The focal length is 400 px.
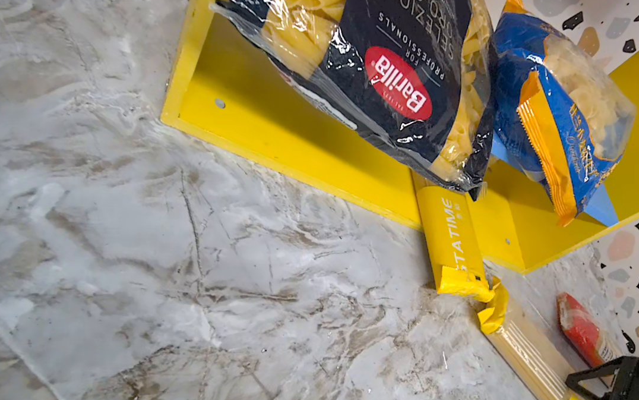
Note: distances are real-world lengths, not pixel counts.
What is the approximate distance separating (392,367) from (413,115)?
8.46 inches

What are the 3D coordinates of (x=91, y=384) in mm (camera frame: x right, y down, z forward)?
(-136, 105, 242)

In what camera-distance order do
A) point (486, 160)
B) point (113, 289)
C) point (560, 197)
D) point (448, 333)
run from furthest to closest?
point (448, 333), point (560, 197), point (486, 160), point (113, 289)

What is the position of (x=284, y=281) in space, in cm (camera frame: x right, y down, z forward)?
(-3.0, 6.8, 34.8)

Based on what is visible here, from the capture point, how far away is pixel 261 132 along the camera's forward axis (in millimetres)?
410

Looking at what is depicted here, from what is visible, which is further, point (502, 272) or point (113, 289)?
point (502, 272)

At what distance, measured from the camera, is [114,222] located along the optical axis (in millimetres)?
303

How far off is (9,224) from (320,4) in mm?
225

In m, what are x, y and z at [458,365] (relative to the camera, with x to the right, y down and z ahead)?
(0.152, 0.169, 0.402)

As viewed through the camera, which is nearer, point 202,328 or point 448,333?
point 202,328

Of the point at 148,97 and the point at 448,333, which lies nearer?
the point at 148,97

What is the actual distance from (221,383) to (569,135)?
0.332 m

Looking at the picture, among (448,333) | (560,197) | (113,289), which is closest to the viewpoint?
(113,289)

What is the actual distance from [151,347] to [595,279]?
775mm

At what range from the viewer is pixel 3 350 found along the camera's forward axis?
233 millimetres

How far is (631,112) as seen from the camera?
0.372 meters

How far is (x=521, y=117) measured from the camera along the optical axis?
0.321 m

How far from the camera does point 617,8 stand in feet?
1.902

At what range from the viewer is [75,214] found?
0.294 m

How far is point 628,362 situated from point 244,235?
42.6 cm

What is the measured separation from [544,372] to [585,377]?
4.5 centimetres

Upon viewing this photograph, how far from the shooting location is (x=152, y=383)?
0.257 m

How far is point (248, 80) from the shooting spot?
438mm
